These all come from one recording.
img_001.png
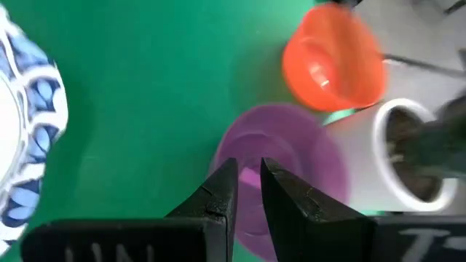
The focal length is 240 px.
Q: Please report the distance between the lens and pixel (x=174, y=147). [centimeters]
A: Somewhere near 19.0 centimeters.
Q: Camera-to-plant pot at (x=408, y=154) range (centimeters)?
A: The depth is 18.5 centimeters.
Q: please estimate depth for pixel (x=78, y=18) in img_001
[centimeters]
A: Approximately 18.6 centimeters.
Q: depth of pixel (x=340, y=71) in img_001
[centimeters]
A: 28.2 centimeters or so.
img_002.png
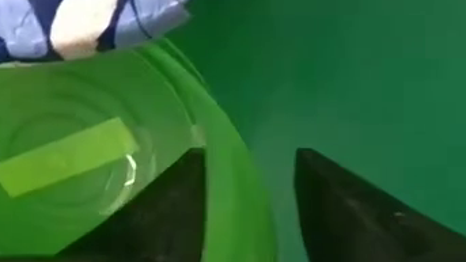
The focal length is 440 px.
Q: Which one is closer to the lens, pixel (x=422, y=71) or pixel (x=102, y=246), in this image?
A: Should be pixel (x=102, y=246).
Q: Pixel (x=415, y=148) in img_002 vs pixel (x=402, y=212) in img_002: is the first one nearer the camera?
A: no
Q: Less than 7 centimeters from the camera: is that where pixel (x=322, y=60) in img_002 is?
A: no
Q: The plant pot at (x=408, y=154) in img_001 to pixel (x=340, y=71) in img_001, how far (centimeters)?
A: Around 13.3 centimeters.
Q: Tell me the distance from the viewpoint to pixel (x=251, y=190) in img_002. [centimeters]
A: Somewhere near 15.1 centimeters.
